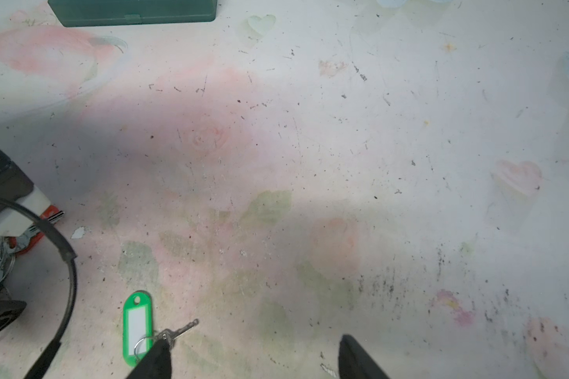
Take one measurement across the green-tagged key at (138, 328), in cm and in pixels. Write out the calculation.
True size: about 2.3 cm
Edge pixels: (123, 328), (153, 328)
Size in the image = 153 - 123 = 30 px
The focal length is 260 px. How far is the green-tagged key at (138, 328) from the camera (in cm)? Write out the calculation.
Depth = focal length * true size / size in the image = 260 * 2.3 / 30 = 19.9 cm
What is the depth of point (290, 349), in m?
0.193
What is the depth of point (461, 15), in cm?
30.3
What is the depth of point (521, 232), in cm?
21.3
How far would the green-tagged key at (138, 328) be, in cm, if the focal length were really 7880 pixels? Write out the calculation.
Depth = focal length * true size / size in the image = 7880 * 2.3 / 30 = 604.1 cm
